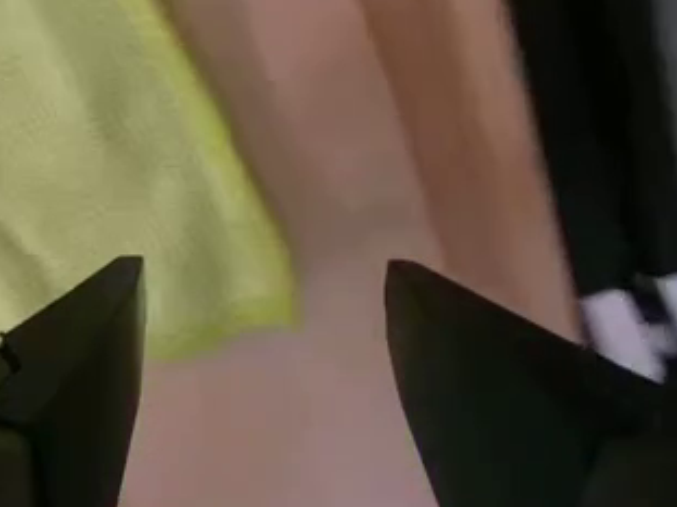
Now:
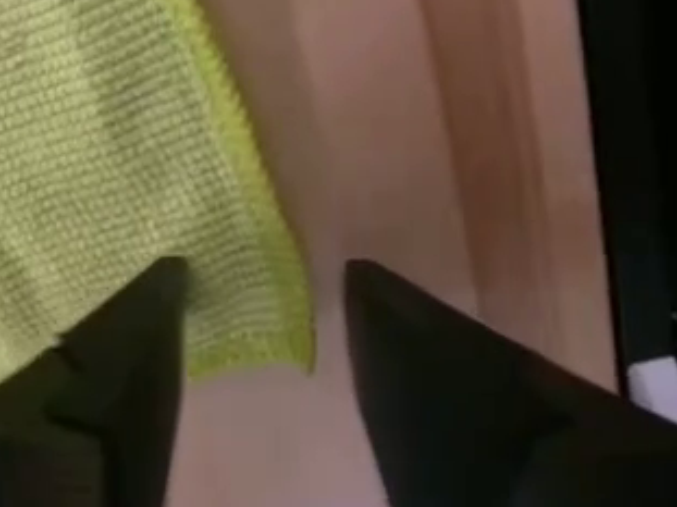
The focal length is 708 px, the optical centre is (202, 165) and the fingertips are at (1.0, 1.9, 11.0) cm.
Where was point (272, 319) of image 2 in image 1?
[257, 287]
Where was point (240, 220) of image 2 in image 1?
[224, 204]
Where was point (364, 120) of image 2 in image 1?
[323, 106]
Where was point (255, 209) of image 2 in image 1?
[236, 193]
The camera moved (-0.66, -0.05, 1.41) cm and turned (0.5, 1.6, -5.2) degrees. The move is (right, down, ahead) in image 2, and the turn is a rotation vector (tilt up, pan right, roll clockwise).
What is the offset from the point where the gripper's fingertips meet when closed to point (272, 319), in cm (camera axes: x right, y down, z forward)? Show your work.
In image 1: (257, 287)
Lens distortion: small
Corrected for the turn = (257, 287) rotated by (-0.5, -1.6, 5.2) degrees = (226, 297)
Parallax in x = 226 - 272 = -46 px
Pixels from centre = 226 - 202 = 24 px
Depth = (focal length · move right - pixels from centre · move ahead) / parallax = (708 · (-0.66) - 24 · 1.41) / (-46) = (-467.28 - 33.84) / (-46) = -501.12 / (-46) = 10.9 cm
Right of the camera = (x - centre x) · depth / focal length = (272 - 202) · 10.9 / 708 = 1.1 cm
Down from the camera = (y - centre y) · depth / focal length = (319 - 165) · 10.9 / 708 = 2.4 cm
From the fingertips = (right, down, depth) - fingertips = (1.1, 2.4, 10.9) - (1.0, 1.9, 11.0) = (0.1, 0.5, -0.1) cm
Would closing now pinch that exact spot? yes
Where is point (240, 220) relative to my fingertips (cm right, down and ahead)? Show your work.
In image 1: (224, 204)
Lens distortion: small
Corrected for the turn = (224, 204) rotated by (-0.5, -1.6, 5.2) degrees = (200, 211)
Parallax in x = 200 - 240 = -40 px
Pixels from centre = 200 - 202 = -2 px
Depth = (focal length · move right - pixels from centre · move ahead) / parallax = (708 · (-0.66) - (-2) · 1.41) / (-40) = (-467.28 - (-2.82)) / (-40) = -464.46 / (-40) = 11.6 cm
Right of the camera = (x - centre x) · depth / focal length = (240 - 202) · 11.6 / 708 = 0.6 cm
Down from the camera = (y - centre y) · depth / focal length = (220 - 165) · 11.6 / 708 = 0.9 cm
From the fingertips = (right, down, depth) - fingertips = (0.6, 0.9, 11.6) - (1.0, 1.9, 11.0) = (-0.4, -1.0, 0.6) cm
Would closing now pinch that exact spot? maybe
